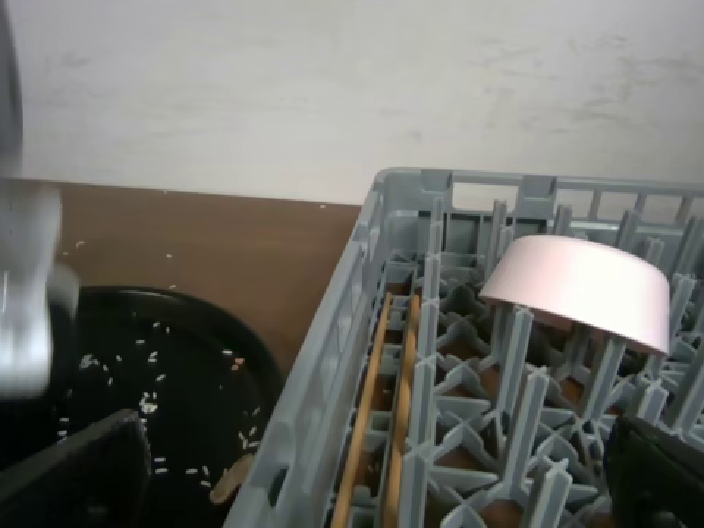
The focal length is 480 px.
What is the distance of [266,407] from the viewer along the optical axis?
324mm

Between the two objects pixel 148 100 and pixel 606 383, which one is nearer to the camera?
pixel 606 383

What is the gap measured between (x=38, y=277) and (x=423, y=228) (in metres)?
0.36

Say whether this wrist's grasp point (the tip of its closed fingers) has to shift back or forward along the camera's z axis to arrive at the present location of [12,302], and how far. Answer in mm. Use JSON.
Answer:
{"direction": "forward", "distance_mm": 57}

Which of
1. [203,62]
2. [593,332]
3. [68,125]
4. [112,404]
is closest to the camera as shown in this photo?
[593,332]

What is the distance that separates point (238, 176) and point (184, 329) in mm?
318

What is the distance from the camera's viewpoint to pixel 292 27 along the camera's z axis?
1.834 ft

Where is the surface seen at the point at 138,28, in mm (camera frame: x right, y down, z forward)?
(-266, -294, 600)

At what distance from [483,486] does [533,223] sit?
0.28 metres

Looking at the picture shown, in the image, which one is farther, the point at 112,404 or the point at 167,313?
the point at 167,313

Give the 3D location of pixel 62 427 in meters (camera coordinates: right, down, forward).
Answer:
(-0.188, 0.106, 0.315)

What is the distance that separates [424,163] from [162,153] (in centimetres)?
36.6

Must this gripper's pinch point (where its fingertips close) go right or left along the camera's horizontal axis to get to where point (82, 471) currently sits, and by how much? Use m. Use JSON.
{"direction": "left", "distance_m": 0.046}

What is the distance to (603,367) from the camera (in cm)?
27.1

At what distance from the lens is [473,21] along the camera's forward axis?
513 millimetres

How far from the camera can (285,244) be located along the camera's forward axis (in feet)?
1.80

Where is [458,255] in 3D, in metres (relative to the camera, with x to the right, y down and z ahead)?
(0.107, -0.008, 0.474)

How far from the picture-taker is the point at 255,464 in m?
0.17

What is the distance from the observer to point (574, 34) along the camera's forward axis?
0.50m

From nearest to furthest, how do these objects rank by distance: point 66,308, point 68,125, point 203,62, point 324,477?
point 66,308 → point 324,477 → point 203,62 → point 68,125

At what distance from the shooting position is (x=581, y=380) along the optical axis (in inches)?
13.18

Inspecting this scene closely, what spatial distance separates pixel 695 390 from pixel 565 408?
74 millimetres

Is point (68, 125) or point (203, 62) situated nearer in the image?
point (203, 62)

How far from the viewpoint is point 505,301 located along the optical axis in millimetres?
283

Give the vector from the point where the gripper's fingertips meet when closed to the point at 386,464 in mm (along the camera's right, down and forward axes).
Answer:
(16, 79, 173)

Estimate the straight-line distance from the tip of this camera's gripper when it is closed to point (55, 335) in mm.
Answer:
119
